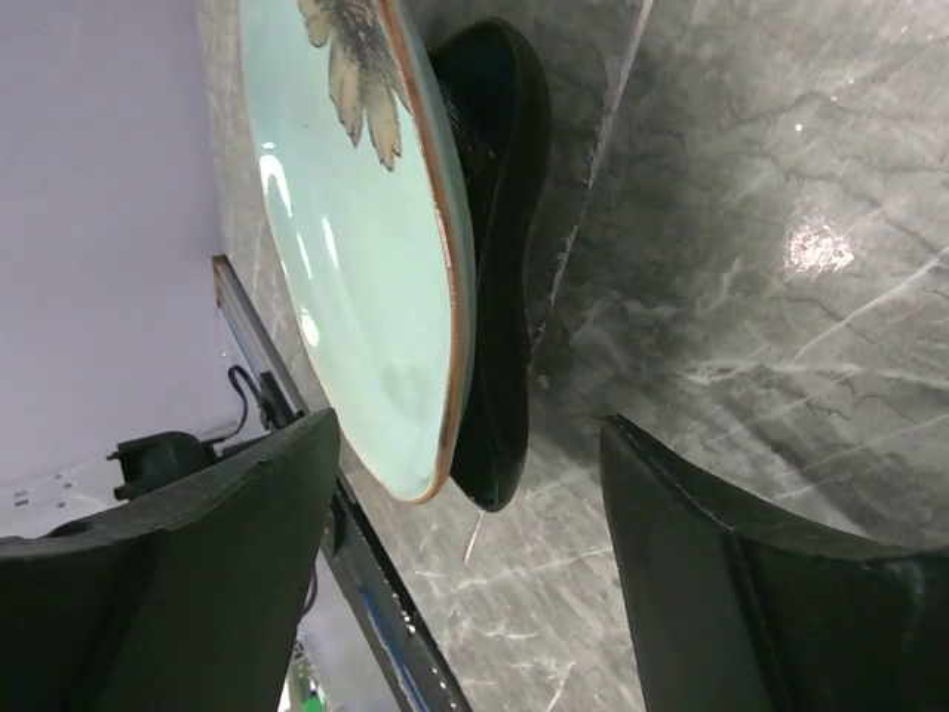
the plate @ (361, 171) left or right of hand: left
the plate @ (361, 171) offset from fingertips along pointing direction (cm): 9.2
